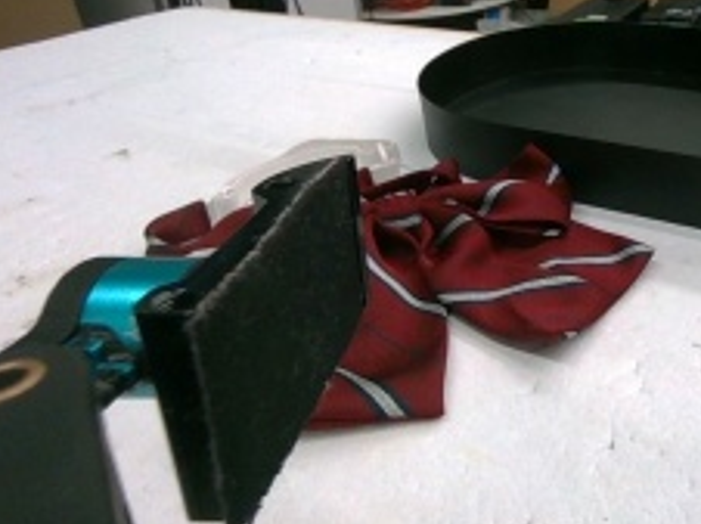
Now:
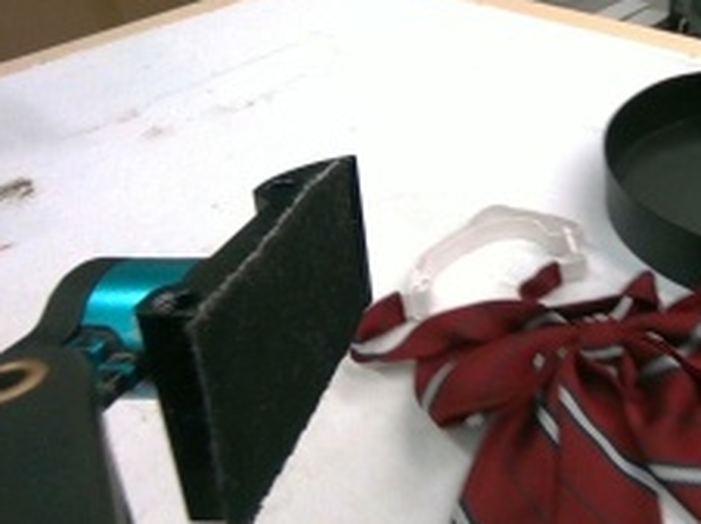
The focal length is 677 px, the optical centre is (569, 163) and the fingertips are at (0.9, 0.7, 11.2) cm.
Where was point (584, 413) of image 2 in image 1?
[383, 270]
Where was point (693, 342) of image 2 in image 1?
[486, 202]
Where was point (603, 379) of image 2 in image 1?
[402, 242]
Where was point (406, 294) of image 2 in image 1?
[211, 201]
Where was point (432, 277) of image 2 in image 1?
[239, 188]
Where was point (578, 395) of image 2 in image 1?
[377, 256]
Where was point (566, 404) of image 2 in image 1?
[370, 267]
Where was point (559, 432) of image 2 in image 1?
[368, 292]
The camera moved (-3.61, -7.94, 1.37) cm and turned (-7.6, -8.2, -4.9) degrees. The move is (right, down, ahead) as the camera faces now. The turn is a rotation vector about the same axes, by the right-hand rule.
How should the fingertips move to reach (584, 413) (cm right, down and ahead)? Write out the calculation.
Match in image 1: (383, 270)
Lens distortion: small
With the camera's turn undone = (383, 270) rotated by (7.6, 8.2, 4.9) degrees = (481, 166)
Shift in y = 166 − 413 = -247 px
Pixels from centre = 166 − 163 = 3 px
Depth = (focal length × move down − pixels from centre × move ahead) ÷ shift = (677 × (-7.94) − 3 × 1.37) ÷ (-247) = (-5375.38 − 4.11) ÷ (-247) = -5379.49 ÷ (-247) = 21.8 cm
Right of the camera = (x − centre x) × depth ÷ focal length = (584 − 569) × 21.8 ÷ 677 = 0.5 cm
Down from the camera = (y − centre y) × depth ÷ focal length = (413 − 163) × 21.8 ÷ 677 = 8.1 cm
Offset = (right, down, depth) − fingertips = (0.5, 8.1, 21.8) − (0.9, 0.7, 11.2) = (-0.4, 7.4, 10.6) cm
Between the fingers? no
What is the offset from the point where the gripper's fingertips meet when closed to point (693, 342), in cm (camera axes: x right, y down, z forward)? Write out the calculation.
Match in image 1: (486, 202)
Lens distortion: small
With the camera's turn undone = (486, 202) rotated by (7.6, 8.2, 4.9) degrees = (584, 109)
Shift in y = 109 − 342 = -233 px
Pixels from centre = 109 − 163 = -54 px
Depth = (focal length × move down − pixels from centre × move ahead) ÷ shift = (677 × (-7.94) − (-54) × 1.37) ÷ (-233) = (-5375.38 − (-73.98)) ÷ (-233) = -5301.4 ÷ (-233) = 22.8 cm
Right of the camera = (x − centre x) × depth ÷ focal length = (693 − 569) × 22.8 ÷ 677 = 4.2 cm
Down from the camera = (y − centre y) × depth ÷ focal length = (342 − 163) × 22.8 ÷ 677 = 6.0 cm
Offset = (right, down, depth) − fingertips = (4.2, 6.0, 22.8) − (0.9, 0.7, 11.2) = (3.3, 5.3, 11.6) cm
Between the fingers? no
